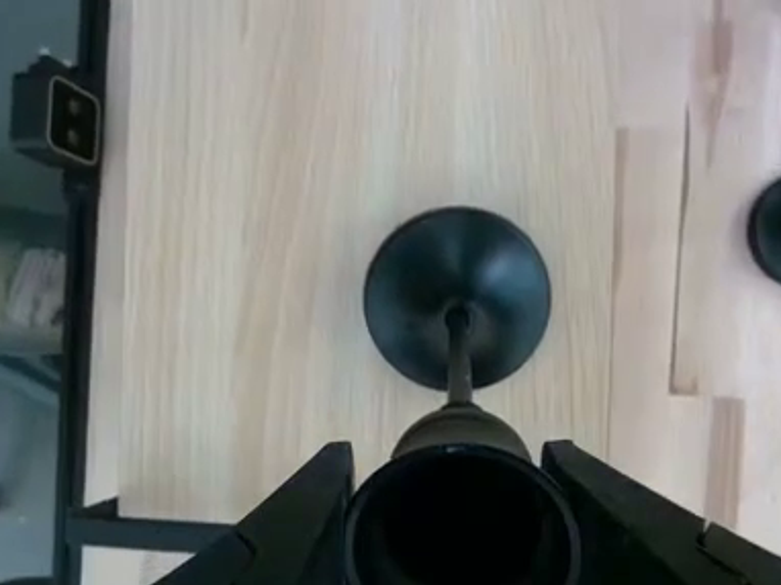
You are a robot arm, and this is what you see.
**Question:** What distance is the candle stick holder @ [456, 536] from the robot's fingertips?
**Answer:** approx 1.2 centimetres

